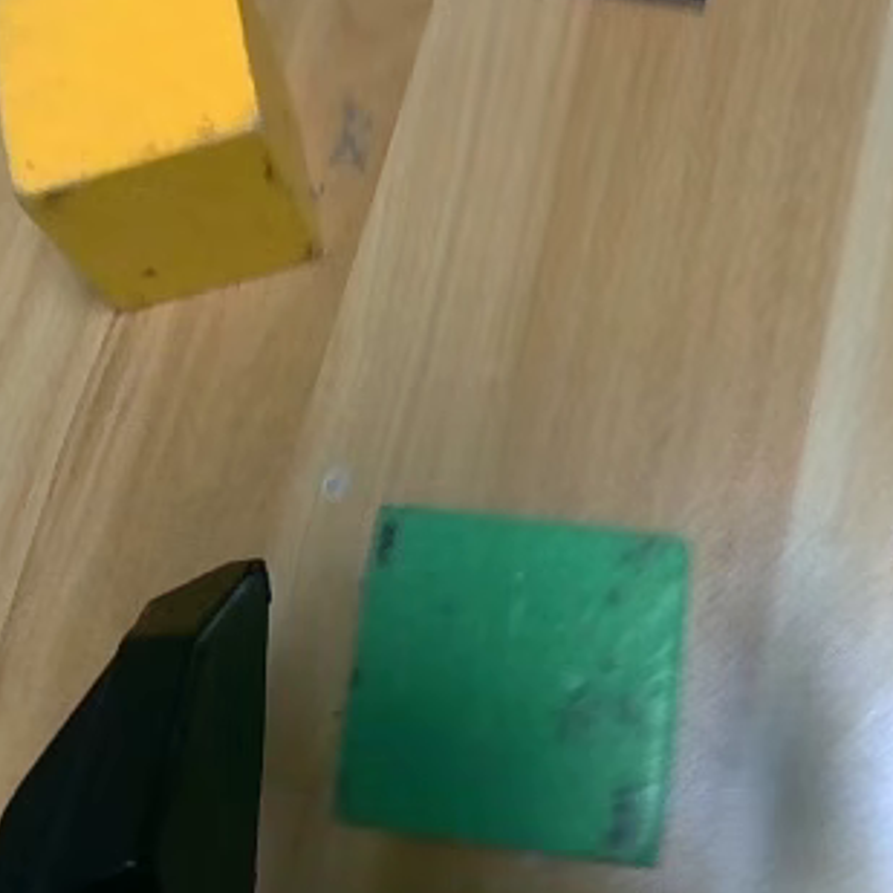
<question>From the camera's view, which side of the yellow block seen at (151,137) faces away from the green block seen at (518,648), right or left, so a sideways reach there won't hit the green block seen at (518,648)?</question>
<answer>left</answer>
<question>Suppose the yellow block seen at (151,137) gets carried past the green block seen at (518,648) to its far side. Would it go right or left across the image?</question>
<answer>right</answer>
